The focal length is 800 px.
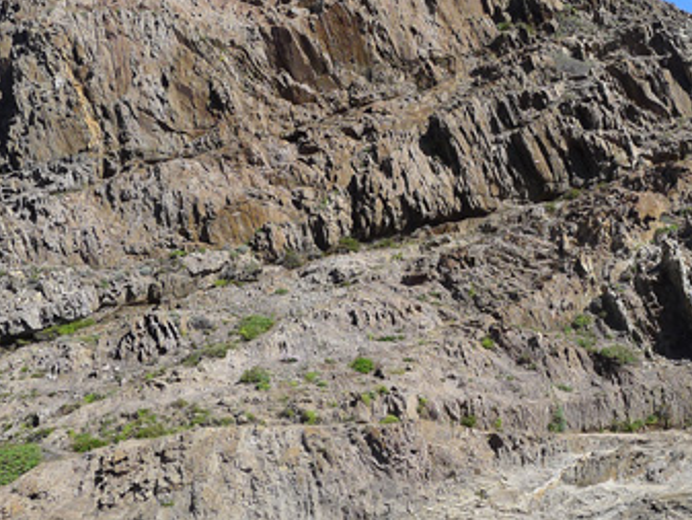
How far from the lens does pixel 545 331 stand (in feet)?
94.3

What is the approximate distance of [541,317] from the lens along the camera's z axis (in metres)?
29.2

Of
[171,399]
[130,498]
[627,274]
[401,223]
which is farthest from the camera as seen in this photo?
[401,223]

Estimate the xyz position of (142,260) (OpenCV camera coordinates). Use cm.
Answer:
(-833, -3, 3455)

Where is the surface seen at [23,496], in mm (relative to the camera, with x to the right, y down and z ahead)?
(-8006, 5920, 21438)

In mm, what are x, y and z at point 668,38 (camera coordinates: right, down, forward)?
(16774, -11578, 39626)

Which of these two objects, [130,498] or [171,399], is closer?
[130,498]

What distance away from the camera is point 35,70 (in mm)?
37619

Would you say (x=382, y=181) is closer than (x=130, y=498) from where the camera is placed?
No

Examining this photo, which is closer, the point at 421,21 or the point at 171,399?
the point at 171,399

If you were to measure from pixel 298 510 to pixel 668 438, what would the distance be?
12432 mm

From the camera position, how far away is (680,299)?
28.6 meters

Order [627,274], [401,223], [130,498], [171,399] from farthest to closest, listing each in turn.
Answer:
1. [401,223]
2. [627,274]
3. [171,399]
4. [130,498]

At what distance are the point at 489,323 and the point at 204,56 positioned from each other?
20.0 metres

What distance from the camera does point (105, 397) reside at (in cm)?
2579

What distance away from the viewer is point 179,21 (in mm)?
39507

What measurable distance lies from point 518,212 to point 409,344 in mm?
10678

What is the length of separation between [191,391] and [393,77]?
2162cm

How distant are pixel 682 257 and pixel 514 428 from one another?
10.1m

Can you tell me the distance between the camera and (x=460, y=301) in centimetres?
3035

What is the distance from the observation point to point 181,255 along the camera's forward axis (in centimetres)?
3437

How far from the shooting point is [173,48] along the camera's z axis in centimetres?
3903

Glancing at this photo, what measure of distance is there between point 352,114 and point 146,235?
1155 cm
